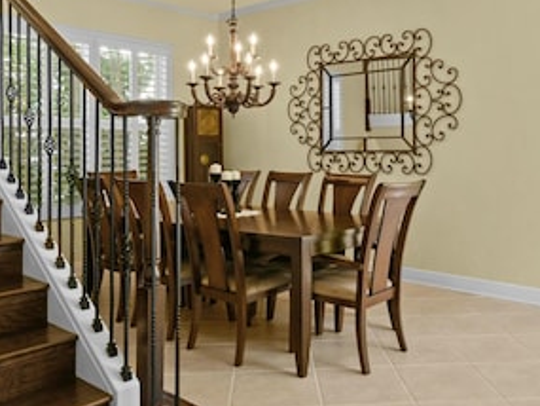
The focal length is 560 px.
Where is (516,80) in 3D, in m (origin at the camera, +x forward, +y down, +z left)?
(4.20, -0.95, -1.91)

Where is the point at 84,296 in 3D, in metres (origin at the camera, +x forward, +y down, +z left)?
(2.35, 0.37, 0.74)

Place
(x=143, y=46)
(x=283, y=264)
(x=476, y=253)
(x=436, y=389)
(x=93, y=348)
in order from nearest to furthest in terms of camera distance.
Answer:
1. (x=93, y=348)
2. (x=436, y=389)
3. (x=283, y=264)
4. (x=476, y=253)
5. (x=143, y=46)

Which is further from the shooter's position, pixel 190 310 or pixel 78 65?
pixel 190 310

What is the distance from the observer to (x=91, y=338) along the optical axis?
7.34 feet

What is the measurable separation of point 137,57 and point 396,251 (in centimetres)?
376

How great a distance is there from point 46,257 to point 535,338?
2.87m

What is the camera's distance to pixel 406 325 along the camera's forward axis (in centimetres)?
380

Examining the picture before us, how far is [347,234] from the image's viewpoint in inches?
131

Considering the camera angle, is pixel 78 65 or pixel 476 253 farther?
pixel 476 253

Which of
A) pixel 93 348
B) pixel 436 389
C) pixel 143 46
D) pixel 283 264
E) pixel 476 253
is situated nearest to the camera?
pixel 93 348

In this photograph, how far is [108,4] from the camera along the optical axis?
5.52 m

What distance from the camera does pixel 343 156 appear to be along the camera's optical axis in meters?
5.37

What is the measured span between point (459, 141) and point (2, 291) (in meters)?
3.55

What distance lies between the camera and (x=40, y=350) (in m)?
2.15

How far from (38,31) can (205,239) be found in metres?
1.39

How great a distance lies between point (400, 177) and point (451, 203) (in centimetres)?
52

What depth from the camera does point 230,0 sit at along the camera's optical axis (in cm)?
585

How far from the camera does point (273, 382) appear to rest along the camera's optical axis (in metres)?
2.95

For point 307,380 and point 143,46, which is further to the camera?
point 143,46

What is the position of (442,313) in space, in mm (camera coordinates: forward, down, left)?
(4027, 778, -1237)

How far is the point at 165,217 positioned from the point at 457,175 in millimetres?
2601

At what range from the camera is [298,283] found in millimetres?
3012
